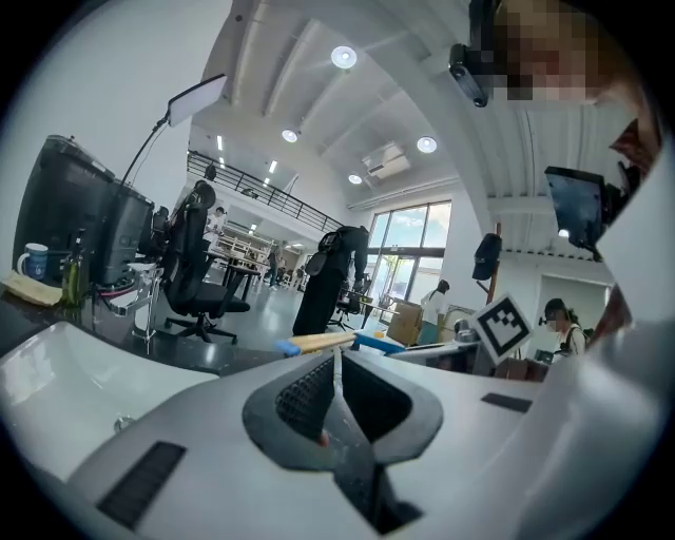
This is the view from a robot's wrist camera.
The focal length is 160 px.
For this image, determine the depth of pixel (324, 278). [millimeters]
Depth: 1555 mm.

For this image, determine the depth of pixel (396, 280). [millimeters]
Depth: 4970 mm.

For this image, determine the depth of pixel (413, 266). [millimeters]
Depth: 4510 mm.

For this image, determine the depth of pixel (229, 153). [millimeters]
Depth: 4754 mm.

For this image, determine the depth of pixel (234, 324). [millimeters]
Depth: 1655 mm.

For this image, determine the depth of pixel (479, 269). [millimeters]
Depth: 689 mm.

